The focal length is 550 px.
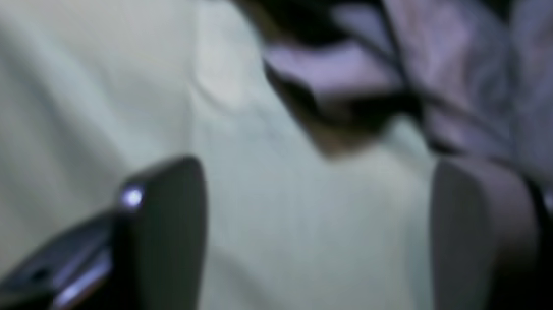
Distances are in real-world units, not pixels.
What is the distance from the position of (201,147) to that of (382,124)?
0.337ft

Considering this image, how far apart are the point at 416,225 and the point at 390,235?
14 mm

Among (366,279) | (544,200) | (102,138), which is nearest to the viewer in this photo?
(544,200)

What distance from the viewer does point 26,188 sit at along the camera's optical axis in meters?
0.319

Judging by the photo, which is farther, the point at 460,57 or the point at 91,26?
the point at 91,26

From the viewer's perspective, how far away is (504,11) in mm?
303

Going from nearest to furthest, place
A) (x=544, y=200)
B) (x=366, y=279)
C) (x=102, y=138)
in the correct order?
(x=544, y=200), (x=366, y=279), (x=102, y=138)

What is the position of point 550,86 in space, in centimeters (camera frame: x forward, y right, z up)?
(26.4, 13.3, 3.3)

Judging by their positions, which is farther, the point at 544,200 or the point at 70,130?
the point at 70,130

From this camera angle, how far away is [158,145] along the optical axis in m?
0.324

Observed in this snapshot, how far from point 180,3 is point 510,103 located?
0.733 ft

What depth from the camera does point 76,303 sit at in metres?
0.076

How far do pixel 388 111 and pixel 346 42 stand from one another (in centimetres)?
4.9

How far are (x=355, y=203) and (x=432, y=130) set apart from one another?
0.058m

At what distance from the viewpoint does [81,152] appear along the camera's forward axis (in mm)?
328

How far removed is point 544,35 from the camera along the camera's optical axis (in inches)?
10.81

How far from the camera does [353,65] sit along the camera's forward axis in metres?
0.321

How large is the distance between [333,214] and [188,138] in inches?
3.79

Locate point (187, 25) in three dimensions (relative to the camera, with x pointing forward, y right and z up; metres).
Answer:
(0.376, -0.055, 0.081)

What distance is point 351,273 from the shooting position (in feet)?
0.875

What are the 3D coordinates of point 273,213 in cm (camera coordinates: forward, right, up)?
(29.1, -0.1, -3.2)

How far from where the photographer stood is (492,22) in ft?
0.999
